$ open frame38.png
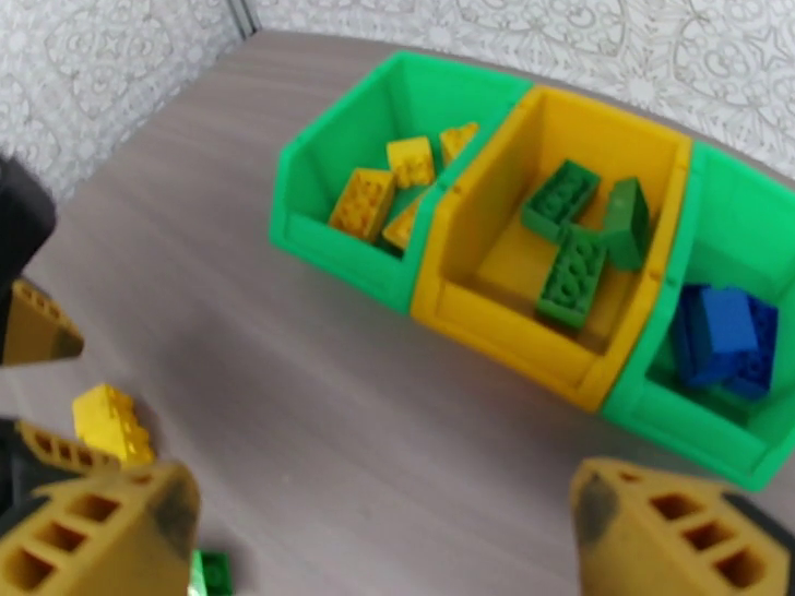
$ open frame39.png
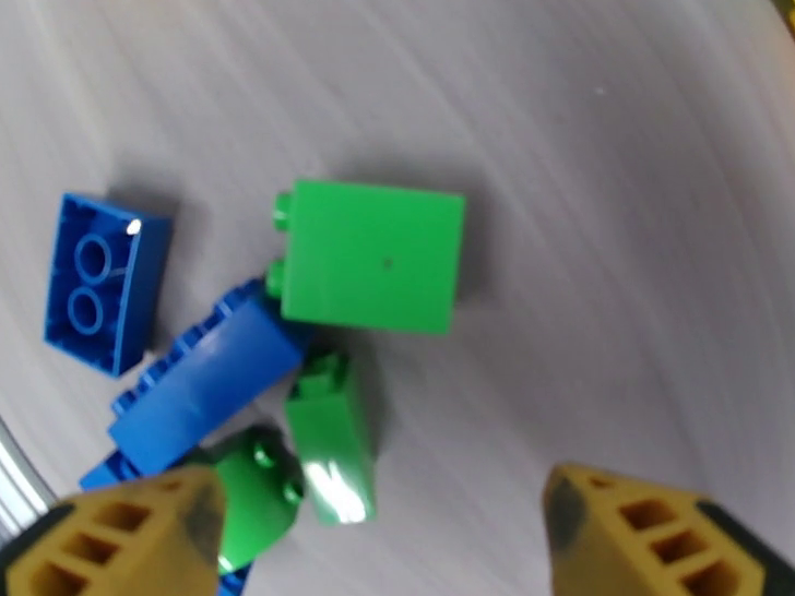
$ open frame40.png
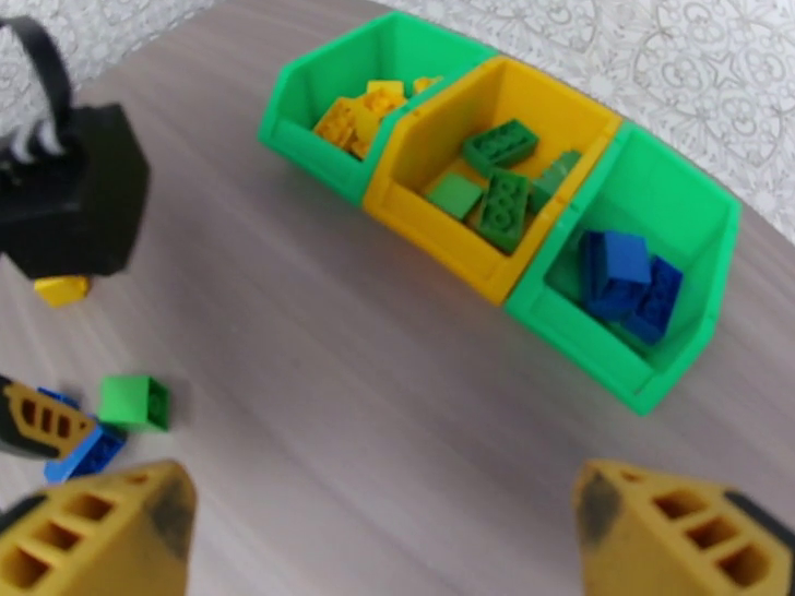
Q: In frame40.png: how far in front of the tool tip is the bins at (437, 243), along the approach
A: The approach depth from the fingertips to the bins at (437, 243) is about 22 centimetres.
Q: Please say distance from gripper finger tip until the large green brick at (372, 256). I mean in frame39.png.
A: The distance from the fingertips to the large green brick at (372, 256) is 5 centimetres.
